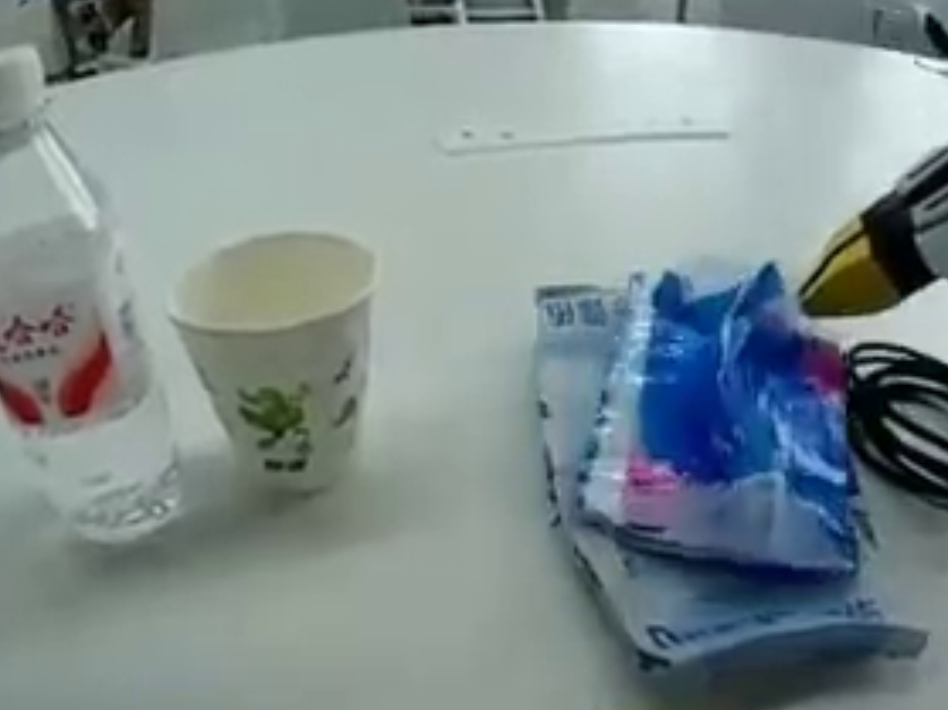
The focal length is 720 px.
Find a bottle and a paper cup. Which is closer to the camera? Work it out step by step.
Bottle: at (28, 239), depth ≈ 17.8 cm
Paper cup: at (300, 392), depth ≈ 23.8 cm
Depths: 17.8 < 23.8
Closer to the camera: bottle
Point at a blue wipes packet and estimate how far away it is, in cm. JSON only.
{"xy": [718, 460], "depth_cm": 24.4}
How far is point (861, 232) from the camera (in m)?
0.259
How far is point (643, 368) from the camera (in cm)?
27.9
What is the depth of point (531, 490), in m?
0.273
